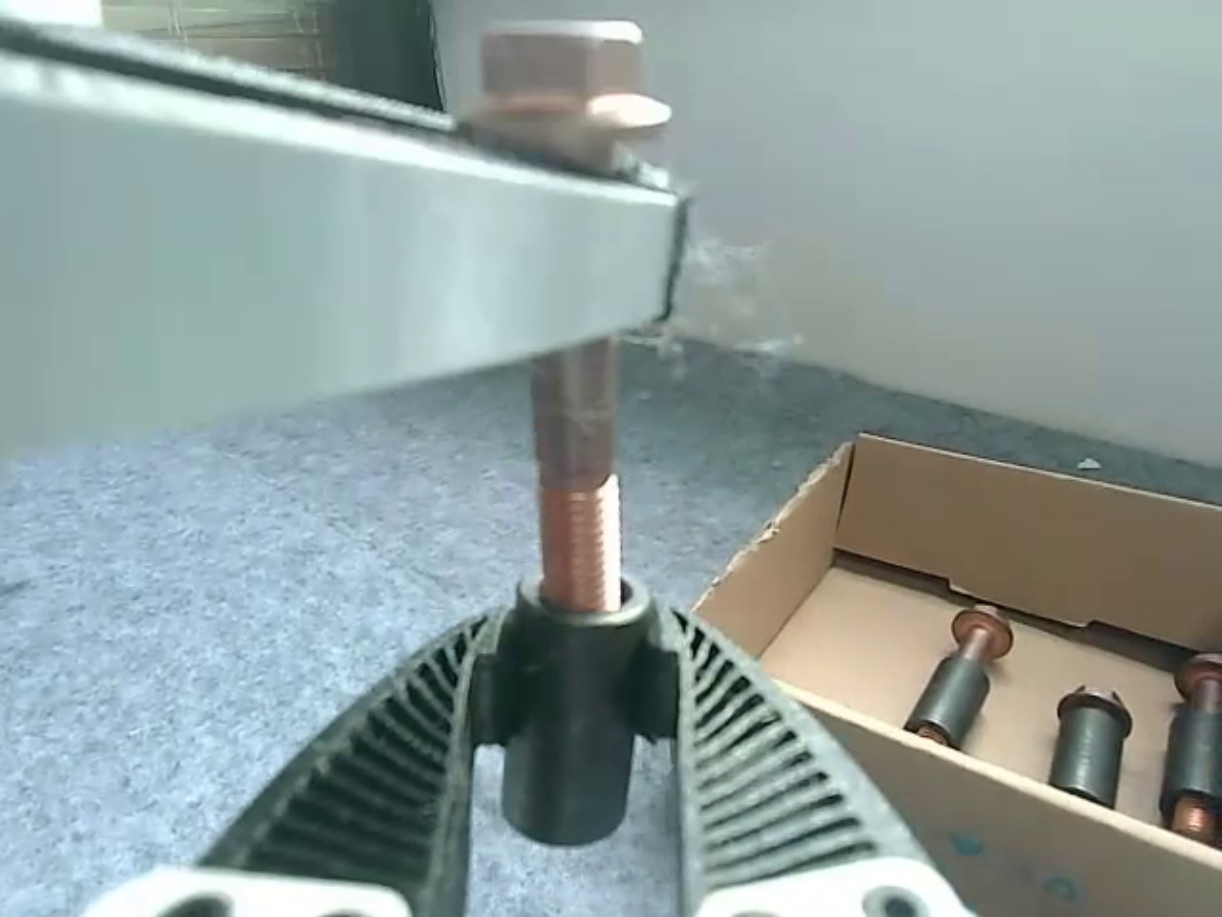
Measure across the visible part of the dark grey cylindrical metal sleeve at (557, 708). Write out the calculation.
Physical size ≈ 1.6 cm
Edges: (512, 701), (631, 720)
Size in the image = √((631 - 512)² + (720 - 701)²) = 121 px
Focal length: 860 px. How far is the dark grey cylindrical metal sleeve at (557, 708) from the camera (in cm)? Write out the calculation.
Depth = focal length × physical size / size in the image = 860 × 1.6 / 121 = 11.4 cm
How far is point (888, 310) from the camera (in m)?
0.513
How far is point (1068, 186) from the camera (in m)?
0.422
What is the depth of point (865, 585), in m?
0.355
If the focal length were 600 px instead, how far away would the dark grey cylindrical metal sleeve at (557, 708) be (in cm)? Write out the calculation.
Depth = focal length × physical size / size in the image = 600 × 1.6 / 121 = 7.9 cm
